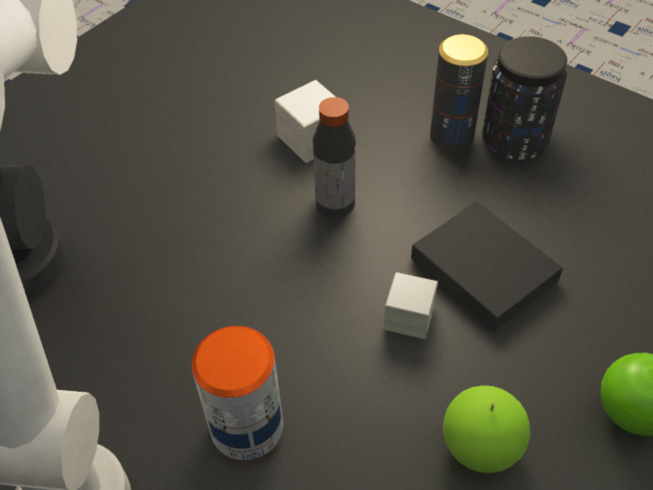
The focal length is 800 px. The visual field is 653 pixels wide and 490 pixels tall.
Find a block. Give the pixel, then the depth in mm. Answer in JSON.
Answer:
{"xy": [410, 305], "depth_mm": 758}

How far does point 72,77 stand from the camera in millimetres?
1056

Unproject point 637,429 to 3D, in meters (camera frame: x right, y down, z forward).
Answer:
(0.267, 0.158, 0.683)

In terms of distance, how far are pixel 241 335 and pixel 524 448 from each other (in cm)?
25.5

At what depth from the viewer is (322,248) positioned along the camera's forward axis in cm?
86.0

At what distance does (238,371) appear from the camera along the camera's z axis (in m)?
0.625

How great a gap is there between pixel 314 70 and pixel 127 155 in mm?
273

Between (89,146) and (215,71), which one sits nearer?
(89,146)

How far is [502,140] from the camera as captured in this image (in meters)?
0.919

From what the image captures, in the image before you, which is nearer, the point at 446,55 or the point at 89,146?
the point at 446,55

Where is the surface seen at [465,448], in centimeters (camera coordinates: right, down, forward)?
(11.5, 16.8, 65.8)

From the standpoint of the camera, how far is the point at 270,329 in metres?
0.795

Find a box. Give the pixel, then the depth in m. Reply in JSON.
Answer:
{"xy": [486, 265], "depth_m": 0.810}

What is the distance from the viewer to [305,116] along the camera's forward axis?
907 mm

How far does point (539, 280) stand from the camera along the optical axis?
79.6cm

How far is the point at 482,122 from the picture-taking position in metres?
0.982

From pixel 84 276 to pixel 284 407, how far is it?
26.7cm

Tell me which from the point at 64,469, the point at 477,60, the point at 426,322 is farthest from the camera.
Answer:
the point at 477,60

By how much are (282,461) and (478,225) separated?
32.3cm
